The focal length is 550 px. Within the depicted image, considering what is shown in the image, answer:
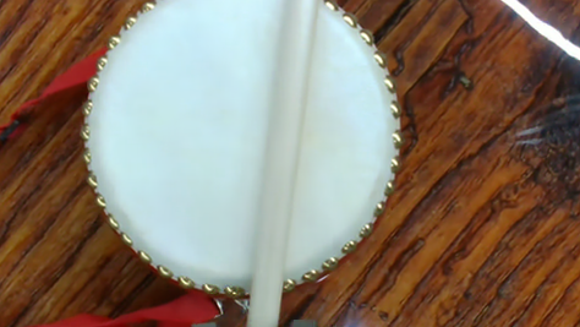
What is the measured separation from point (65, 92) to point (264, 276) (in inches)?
8.36

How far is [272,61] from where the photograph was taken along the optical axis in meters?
0.278

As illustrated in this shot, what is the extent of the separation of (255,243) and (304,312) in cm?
13.5

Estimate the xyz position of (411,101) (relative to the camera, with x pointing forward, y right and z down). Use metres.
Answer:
(0.401, 0.086, -0.044)

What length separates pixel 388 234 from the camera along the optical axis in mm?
395

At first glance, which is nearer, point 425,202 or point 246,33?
point 246,33

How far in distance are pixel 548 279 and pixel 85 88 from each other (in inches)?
13.97

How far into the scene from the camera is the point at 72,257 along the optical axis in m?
0.379

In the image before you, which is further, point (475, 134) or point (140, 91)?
point (475, 134)

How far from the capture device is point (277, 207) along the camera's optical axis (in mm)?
271

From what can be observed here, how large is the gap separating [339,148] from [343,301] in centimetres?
15.3

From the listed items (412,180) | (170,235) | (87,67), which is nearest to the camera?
(170,235)

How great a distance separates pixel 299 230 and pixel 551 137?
22.8cm

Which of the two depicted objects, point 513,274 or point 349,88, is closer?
point 349,88

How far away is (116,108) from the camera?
0.274 metres

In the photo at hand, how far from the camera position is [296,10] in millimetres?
271

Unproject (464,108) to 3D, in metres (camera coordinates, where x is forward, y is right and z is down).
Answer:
(0.403, 0.123, -0.039)

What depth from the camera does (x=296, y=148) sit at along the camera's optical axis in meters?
0.274

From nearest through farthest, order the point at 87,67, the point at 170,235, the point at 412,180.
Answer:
1. the point at 170,235
2. the point at 87,67
3. the point at 412,180

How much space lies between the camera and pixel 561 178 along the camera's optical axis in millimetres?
406

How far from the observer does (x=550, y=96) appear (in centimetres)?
40.7

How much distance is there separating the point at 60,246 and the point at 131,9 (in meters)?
0.174

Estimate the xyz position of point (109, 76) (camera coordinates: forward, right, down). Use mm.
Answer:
(276, -90, -44)
